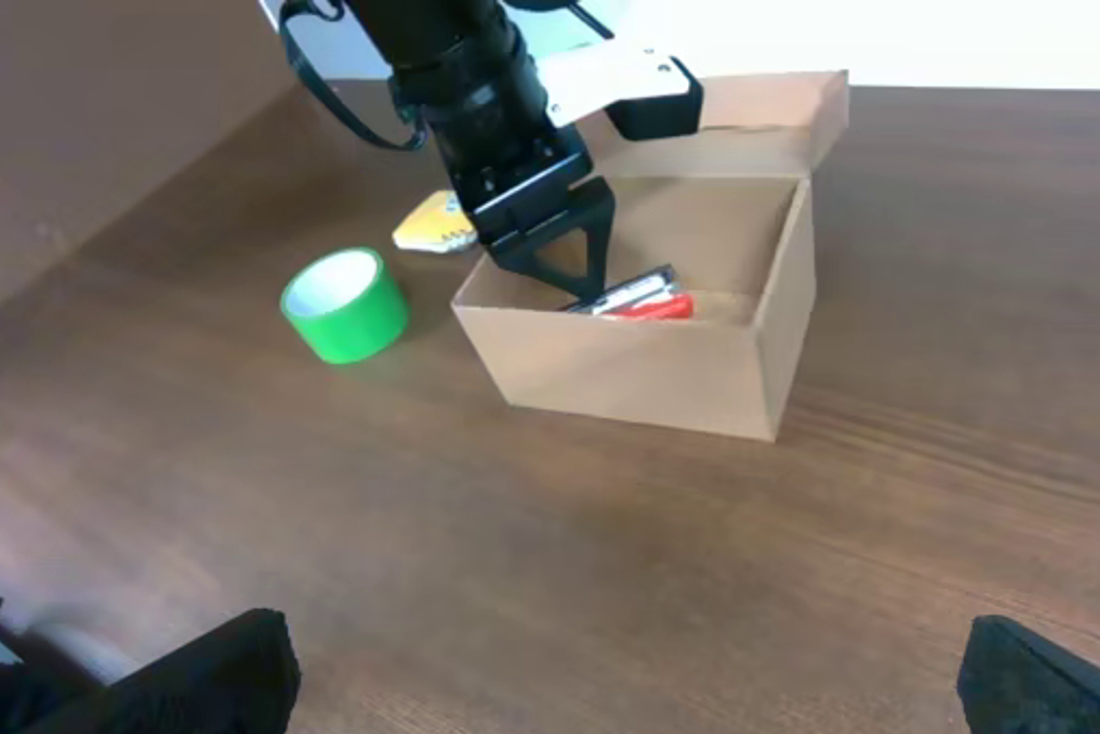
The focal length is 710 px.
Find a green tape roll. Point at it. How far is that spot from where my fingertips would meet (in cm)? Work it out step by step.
Where the fingertips would meet: pixel (628, 645), depth ≈ 9.5 cm
Green tape roll: pixel (345, 310), depth ≈ 54.8 cm
Ahead = object depth - fingertip depth = 54.8 - 9.5 = 45.3 cm
Right of the fingertips ≈ -22.3 cm
Down from the fingertips ≈ -9.5 cm
Distance = √(ahead² + right² + down²) = √(45.3² + (-22.3)² + (-9.5)²) = 51.4 cm
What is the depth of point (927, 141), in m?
0.600
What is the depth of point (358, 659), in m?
0.400
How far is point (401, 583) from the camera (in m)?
0.427
